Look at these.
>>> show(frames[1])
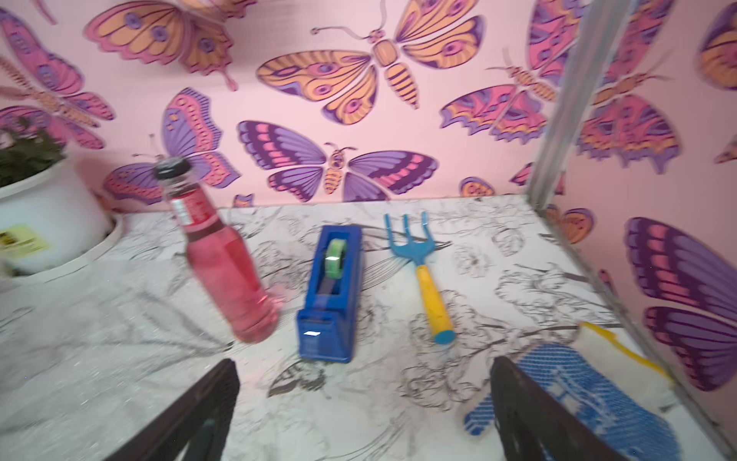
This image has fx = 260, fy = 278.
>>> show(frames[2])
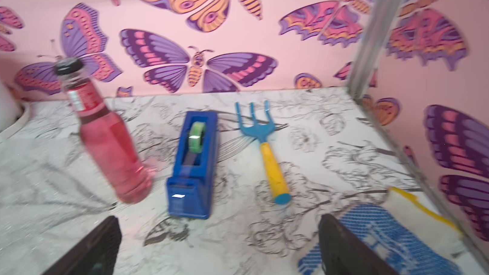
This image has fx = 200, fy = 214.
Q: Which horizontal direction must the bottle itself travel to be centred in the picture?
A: right
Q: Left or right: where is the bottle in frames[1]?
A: left
